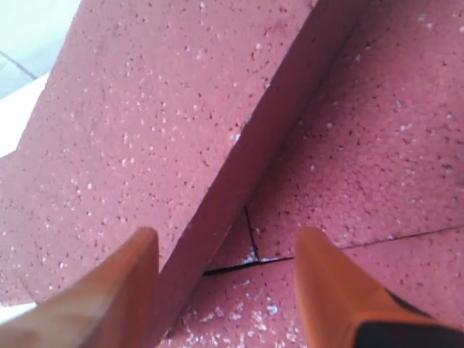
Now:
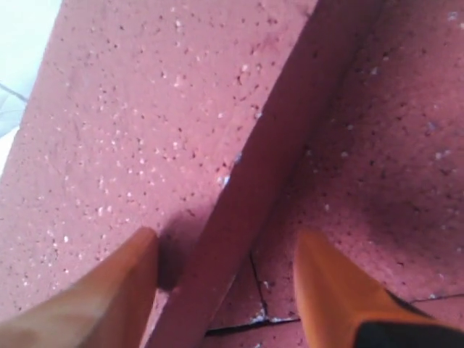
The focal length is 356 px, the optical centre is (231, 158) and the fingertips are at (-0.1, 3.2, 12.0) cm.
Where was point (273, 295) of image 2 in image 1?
[263, 240]
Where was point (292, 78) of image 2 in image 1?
[295, 57]
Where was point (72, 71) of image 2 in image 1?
[100, 39]
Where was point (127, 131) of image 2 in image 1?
[152, 95]
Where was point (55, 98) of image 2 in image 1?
[83, 62]
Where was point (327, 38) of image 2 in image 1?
[324, 26]
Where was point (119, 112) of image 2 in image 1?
[145, 78]
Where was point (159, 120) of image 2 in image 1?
[181, 86]
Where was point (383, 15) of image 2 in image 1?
[368, 12]
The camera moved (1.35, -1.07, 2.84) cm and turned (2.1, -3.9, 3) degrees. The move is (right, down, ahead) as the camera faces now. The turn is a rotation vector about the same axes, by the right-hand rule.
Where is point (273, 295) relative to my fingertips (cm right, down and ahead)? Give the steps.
Same point in image 1: (263, 240)
Lens distortion: small
Without the rotation = (263, 240) rotated by (-2.1, 3.9, -3) degrees = (293, 252)
Parallax in y = 252 - 295 = -43 px
Pixels from centre = 252 - 158 = 94 px
Depth = (focal length * move down - pixels from centre * move ahead) / parallax = (356 * (-1.07) - 94 * 2.84) / (-43) = (-380.92 - 266.96) / (-43) = -647.88 / (-43) = 15.1 cm
Right of the camera = (x - centre x) * depth / focal length = (273 - 231) * 15.1 / 356 = 1.8 cm
Down from the camera = (y - centre y) * depth / focal length = (295 - 158) * 15.1 / 356 = 5.8 cm
Offset = (right, down, depth) - fingertips = (1.8, 5.8, 15.1) - (-0.1, 3.2, 12.0) = (1.9, 2.6, 3.1) cm
Between the fingers? no
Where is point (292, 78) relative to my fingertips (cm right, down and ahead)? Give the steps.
Same point in image 1: (295, 57)
Lens distortion: small
Without the rotation = (295, 57) rotated by (-2.1, 3.9, -3) degrees = (314, 66)
Parallax in x = 314 - 292 = 22 px
Pixels from centre = 314 - 231 = 83 px
Depth = (focal length * move right - pixels from centre * move ahead) / parallax = (356 * 1.35 - 83 * 2.84) / 22 = (480.6 - 235.72) / 22 = 244.88 / 22 = 11.1 cm
Right of the camera = (x - centre x) * depth / focal length = (292 - 231) * 11.1 / 356 = 1.9 cm
Down from the camera = (y - centre y) * depth / focal length = (78 - 158) * 11.1 / 356 = -2.5 cm
Offset = (right, down, depth) - fingertips = (1.9, -2.5, 11.1) - (-0.1, 3.2, 12.0) = (2.0, -5.7, -0.9) cm
Between the fingers? no
